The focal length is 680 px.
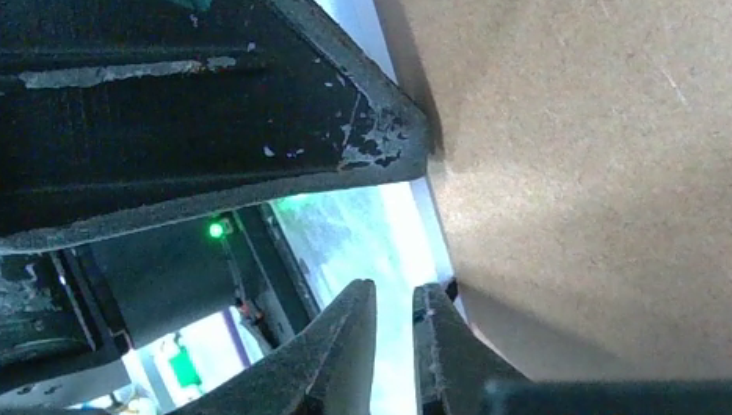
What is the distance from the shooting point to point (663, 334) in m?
0.098

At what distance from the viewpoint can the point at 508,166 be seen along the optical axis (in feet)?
0.383

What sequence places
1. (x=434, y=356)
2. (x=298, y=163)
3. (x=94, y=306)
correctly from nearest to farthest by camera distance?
(x=434, y=356) < (x=298, y=163) < (x=94, y=306)

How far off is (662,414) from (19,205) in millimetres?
98

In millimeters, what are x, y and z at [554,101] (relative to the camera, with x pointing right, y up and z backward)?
(28, 16, -100)

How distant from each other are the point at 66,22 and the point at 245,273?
0.208 meters

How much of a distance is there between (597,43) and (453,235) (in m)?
0.063

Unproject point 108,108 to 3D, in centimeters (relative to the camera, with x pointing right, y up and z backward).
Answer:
(-3.9, 1.5, -10.6)

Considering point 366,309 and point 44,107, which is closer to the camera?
point 44,107

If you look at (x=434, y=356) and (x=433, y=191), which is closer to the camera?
(x=434, y=356)

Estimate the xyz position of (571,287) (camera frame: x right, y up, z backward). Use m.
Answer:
(0.035, -0.014, -0.114)

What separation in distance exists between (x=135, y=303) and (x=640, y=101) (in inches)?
9.46

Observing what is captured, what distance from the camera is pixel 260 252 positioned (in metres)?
0.297

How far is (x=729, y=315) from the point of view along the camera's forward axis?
0.086m

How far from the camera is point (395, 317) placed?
0.209 meters

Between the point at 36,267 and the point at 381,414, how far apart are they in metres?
0.142

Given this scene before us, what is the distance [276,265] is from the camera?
29.7cm

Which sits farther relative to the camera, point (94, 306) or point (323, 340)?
point (94, 306)

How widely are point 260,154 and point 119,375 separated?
0.202 m

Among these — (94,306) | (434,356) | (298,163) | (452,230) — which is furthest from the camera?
(94,306)

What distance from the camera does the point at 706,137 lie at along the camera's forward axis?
8.0 centimetres

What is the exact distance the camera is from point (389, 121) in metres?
0.121

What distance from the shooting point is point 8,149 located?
0.340 ft
